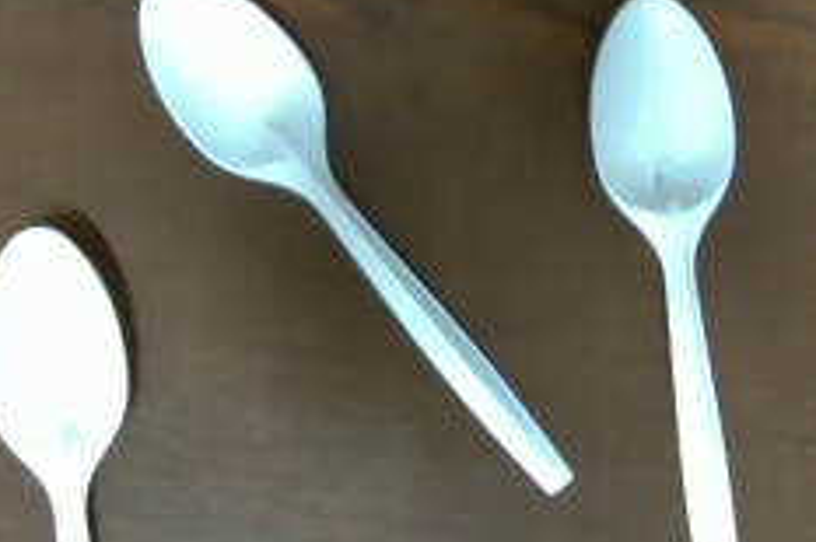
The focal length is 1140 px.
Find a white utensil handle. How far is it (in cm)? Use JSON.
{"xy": [446, 347], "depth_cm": 29.9}
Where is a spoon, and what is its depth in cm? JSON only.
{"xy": [229, 68], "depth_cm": 30.0}
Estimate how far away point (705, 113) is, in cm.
29.5
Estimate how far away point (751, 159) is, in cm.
30.6
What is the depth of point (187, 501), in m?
0.297
